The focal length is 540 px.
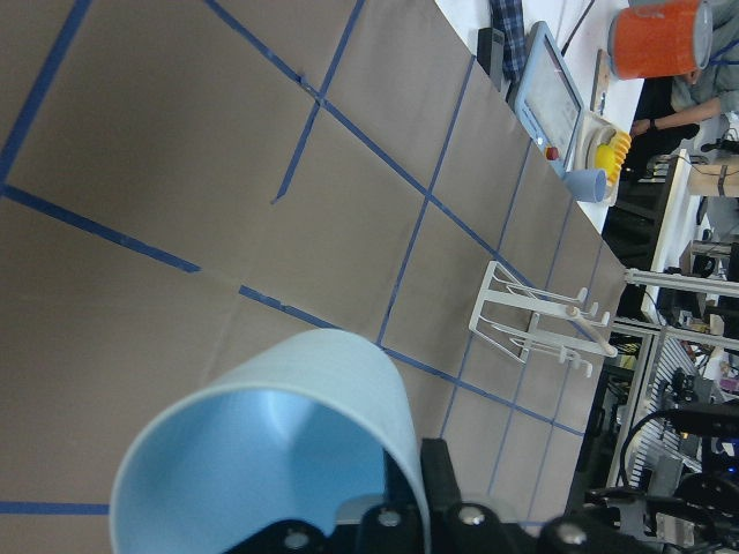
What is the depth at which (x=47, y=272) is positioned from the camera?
0.438 meters

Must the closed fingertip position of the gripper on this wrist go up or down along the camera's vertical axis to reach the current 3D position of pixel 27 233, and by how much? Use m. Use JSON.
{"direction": "up", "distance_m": 0.093}

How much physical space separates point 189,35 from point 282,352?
0.437 metres

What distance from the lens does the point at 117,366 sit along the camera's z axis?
1.613 feet

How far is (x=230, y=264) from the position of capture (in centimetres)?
56.5

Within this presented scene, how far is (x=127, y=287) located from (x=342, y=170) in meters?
0.293

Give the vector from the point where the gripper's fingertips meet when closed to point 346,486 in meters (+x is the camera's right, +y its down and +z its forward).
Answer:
(-0.022, 0.021, 0.041)

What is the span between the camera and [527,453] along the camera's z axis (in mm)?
1188

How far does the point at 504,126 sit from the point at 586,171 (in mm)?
395

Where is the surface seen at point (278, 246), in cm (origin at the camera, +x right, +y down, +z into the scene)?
(-10.7, -3.7, 60.8)

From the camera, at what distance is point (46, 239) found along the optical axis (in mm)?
433

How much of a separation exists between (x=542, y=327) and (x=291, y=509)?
3.384 feet

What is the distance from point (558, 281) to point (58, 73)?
1029 millimetres

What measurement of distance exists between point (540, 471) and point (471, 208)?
72.3 cm

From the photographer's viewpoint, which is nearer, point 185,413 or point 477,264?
point 185,413

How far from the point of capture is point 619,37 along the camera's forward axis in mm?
1448

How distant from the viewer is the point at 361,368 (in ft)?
0.542

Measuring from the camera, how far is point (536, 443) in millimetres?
1219

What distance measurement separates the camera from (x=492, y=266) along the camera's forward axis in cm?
95.8

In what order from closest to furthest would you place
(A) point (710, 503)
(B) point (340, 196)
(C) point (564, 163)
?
(A) point (710, 503) → (B) point (340, 196) → (C) point (564, 163)

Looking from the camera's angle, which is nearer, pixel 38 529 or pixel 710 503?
pixel 710 503

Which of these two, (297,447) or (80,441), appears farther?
(80,441)

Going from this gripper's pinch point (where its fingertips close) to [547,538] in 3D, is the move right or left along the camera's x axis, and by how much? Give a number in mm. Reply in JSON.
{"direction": "right", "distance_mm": 22}

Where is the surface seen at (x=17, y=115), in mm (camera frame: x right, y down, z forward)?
(-271, -125, 407)

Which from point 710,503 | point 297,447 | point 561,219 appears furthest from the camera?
point 561,219

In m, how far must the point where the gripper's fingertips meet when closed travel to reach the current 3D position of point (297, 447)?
0.070

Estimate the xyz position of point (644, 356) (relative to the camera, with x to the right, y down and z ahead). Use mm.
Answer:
(1015, 287, 1997)
